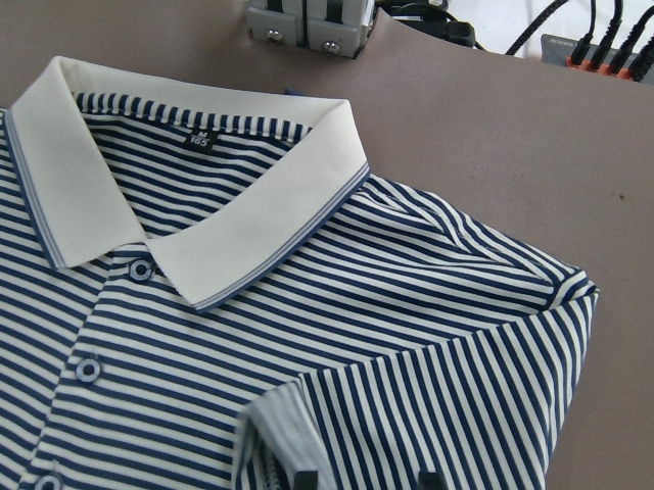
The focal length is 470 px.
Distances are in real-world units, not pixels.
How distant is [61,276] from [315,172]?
0.134m

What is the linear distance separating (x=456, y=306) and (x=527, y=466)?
0.073 m

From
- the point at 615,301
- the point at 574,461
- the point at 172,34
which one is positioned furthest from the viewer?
the point at 172,34

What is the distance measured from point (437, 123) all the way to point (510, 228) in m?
0.071

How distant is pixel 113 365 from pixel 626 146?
29.1 centimetres

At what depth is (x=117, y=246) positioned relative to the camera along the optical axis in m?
0.230

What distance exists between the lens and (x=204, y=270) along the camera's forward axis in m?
0.226

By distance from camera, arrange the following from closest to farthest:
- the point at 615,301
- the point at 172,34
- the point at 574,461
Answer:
the point at 574,461 → the point at 615,301 → the point at 172,34

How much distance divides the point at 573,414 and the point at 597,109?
17.1 centimetres

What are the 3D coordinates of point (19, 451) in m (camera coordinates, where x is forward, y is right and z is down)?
(0.203, -0.134, 0.090)

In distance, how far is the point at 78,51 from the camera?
0.901ft

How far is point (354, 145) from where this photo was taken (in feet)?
0.793

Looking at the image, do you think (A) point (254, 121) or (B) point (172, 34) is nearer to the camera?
(A) point (254, 121)

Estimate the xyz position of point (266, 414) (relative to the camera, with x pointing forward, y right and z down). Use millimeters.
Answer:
(196, -26, 71)

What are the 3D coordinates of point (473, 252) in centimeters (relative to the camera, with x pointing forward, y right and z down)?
(23.9, 7.3, 0.5)

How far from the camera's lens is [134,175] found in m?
0.251

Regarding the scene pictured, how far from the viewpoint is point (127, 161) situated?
25.3 centimetres

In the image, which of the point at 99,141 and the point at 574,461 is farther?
the point at 99,141

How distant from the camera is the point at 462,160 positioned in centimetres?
25.9

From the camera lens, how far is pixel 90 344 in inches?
8.42

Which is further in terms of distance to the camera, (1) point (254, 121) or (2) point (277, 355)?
(1) point (254, 121)

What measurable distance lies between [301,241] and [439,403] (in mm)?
98

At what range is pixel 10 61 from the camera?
0.271 metres
